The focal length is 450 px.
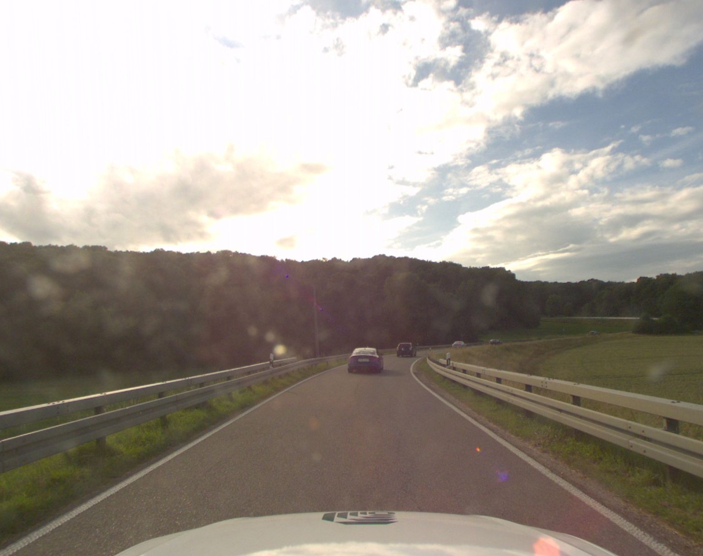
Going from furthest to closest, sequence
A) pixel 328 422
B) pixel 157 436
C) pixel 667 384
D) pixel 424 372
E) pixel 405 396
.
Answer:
1. pixel 667 384
2. pixel 424 372
3. pixel 405 396
4. pixel 328 422
5. pixel 157 436

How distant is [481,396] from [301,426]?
18.1ft

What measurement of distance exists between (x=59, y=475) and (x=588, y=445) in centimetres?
705

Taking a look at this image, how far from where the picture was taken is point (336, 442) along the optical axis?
724 centimetres

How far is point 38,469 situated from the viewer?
14.7 feet

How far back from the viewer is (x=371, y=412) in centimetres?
1038

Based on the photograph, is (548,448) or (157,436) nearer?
(548,448)

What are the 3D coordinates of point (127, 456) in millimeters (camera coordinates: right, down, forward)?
(-3317, 2601, 6279)

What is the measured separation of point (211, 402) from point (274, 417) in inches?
57.2

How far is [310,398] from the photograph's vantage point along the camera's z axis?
1338 cm

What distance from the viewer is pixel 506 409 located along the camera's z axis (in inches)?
382

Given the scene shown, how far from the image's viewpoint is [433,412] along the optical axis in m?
10.4

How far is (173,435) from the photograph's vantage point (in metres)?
7.66

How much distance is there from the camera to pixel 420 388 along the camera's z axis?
16.0m

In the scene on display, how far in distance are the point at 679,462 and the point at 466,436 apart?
13.0 ft

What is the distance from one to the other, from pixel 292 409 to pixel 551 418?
6.62m

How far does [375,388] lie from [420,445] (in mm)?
9205

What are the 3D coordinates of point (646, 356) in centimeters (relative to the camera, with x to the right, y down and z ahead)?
(4940, 1311, 7343)

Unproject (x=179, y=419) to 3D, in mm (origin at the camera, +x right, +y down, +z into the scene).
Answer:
(-3518, 2851, 8790)

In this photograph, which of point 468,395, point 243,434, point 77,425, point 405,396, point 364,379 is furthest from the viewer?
point 364,379

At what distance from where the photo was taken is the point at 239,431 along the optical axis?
332 inches

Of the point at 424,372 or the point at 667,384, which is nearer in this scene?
the point at 424,372

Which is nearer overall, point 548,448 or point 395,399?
point 548,448
